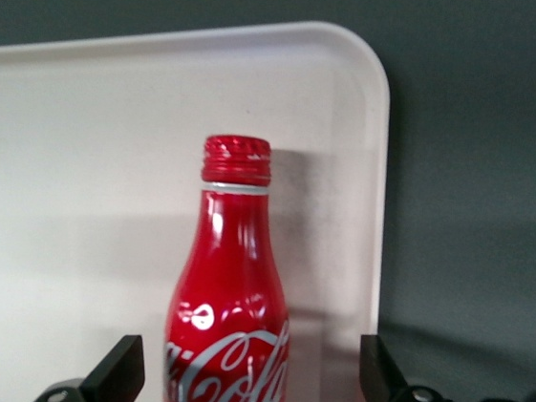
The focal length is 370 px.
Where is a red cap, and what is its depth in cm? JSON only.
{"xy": [238, 159], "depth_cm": 14.1}
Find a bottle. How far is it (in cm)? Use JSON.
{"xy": [226, 333], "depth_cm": 13.3}
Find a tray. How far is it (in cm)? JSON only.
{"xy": [85, 133], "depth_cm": 20.6}
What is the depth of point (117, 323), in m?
0.204
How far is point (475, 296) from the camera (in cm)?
16.3
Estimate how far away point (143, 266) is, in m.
0.199
